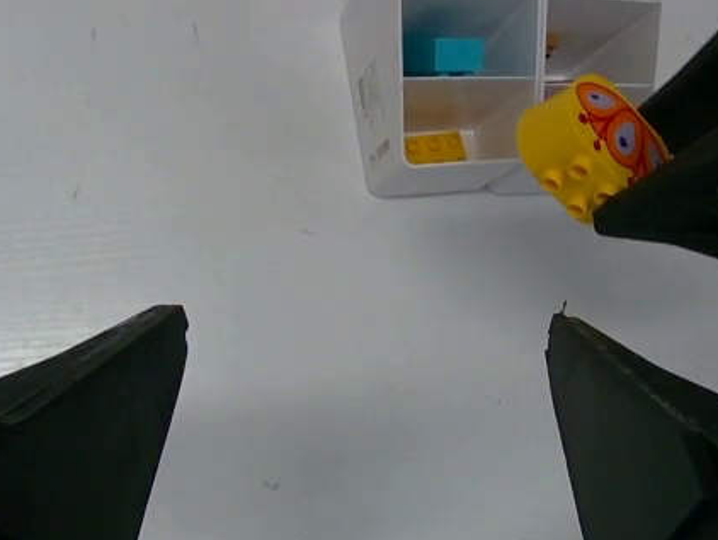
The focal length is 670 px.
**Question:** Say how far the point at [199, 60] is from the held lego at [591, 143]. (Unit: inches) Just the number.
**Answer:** 11.5

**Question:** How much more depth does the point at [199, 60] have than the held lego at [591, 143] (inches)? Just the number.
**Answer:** 7.7

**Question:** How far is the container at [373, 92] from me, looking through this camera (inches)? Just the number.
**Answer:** 16.9

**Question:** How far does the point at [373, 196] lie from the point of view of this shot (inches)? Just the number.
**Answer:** 18.4

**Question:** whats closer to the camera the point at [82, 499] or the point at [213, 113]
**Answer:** point at [82, 499]

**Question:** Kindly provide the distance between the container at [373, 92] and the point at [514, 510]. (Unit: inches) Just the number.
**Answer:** 11.6

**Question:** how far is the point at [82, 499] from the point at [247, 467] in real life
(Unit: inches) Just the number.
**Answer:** 12.5

